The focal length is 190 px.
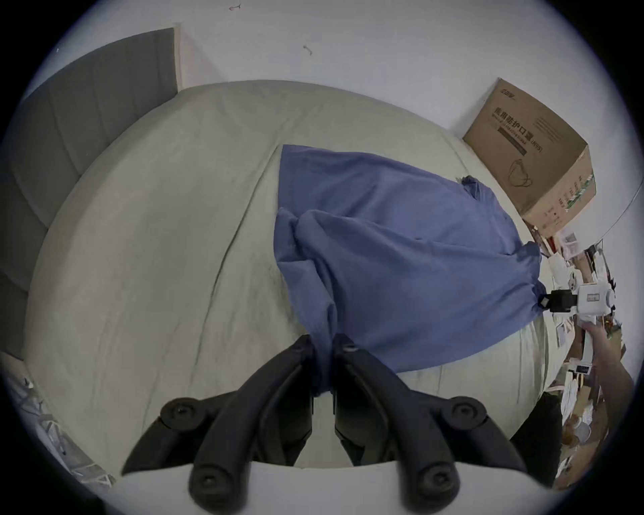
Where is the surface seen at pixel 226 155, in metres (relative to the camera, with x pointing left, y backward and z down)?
(0.151, -0.248, -0.162)

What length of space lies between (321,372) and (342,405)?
21 mm

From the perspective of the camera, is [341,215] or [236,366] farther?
[341,215]

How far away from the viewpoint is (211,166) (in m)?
0.231

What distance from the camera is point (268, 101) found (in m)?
0.396

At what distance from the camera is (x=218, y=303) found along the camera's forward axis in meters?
0.152

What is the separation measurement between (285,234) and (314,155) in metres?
0.161

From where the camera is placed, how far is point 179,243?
0.553 ft

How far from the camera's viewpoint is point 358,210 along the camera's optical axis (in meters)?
0.232

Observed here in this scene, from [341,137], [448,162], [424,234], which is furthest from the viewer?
[448,162]

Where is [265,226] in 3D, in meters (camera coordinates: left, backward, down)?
(0.062, -0.199, -0.035)

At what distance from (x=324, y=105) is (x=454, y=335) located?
0.608 m

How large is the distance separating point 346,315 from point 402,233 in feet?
0.439

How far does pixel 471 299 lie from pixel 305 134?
0.392m

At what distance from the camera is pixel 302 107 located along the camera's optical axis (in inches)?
15.63

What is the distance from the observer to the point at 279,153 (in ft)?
0.884

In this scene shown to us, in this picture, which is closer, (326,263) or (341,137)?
(326,263)

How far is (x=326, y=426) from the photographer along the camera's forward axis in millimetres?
121

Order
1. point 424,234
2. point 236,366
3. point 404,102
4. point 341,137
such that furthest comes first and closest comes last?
point 404,102, point 341,137, point 424,234, point 236,366

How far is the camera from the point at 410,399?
4.9 centimetres

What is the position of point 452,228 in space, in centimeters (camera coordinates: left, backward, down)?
(-21.7, -26.7, -4.9)

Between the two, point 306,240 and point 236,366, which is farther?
point 306,240

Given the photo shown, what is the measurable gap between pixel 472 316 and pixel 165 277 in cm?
36.4
